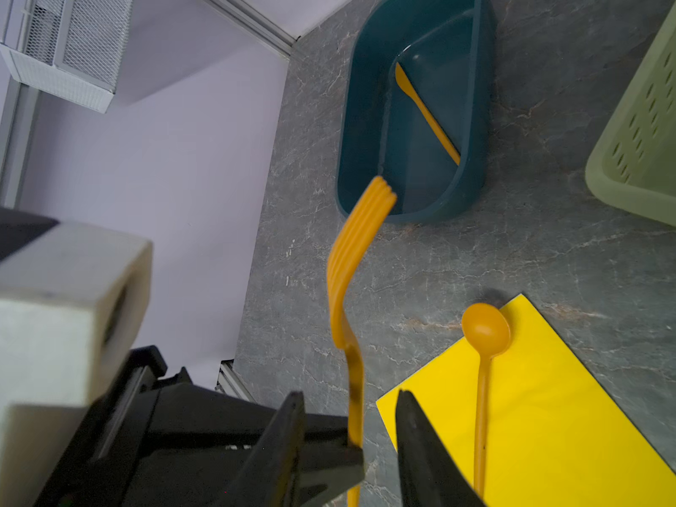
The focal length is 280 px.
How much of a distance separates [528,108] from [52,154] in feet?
2.202

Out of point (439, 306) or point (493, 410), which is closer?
point (493, 410)

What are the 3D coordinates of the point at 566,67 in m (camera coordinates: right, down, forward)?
(0.194, -0.147, 0.228)

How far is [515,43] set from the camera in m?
0.262

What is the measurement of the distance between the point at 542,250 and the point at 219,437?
25.3 centimetres

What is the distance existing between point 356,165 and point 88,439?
1.050 feet

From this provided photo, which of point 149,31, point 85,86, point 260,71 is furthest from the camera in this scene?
point 260,71

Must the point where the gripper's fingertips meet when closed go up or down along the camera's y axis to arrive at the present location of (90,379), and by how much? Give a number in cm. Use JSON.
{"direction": "up", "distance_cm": 2.2}

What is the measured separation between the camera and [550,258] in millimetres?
224

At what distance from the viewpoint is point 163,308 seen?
1.959 ft

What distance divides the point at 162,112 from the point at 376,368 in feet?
1.902

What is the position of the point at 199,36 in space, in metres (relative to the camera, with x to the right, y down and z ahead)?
(-0.278, -0.409, 0.571)

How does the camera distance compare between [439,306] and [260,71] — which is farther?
[260,71]

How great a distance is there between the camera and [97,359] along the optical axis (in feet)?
0.211

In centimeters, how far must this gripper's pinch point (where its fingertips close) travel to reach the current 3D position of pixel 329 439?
3.4

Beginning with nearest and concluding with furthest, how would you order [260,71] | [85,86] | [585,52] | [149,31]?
1. [585,52]
2. [85,86]
3. [149,31]
4. [260,71]

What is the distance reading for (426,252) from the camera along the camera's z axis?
31.2cm

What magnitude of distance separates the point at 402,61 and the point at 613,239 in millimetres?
306

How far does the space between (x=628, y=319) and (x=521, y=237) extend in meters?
0.086

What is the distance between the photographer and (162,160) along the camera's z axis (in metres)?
0.561

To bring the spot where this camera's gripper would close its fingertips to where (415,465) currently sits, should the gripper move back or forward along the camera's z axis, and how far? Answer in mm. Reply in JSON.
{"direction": "back", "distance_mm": 35}

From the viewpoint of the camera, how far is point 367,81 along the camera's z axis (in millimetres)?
362

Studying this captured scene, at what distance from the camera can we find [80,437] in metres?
0.106

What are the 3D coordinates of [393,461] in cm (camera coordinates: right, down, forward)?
(6.2, 21.1, 31.4)

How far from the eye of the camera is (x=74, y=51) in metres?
0.356

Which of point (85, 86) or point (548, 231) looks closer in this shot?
point (548, 231)

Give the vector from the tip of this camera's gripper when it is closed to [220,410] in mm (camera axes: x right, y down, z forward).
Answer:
(-49, 10, 20)
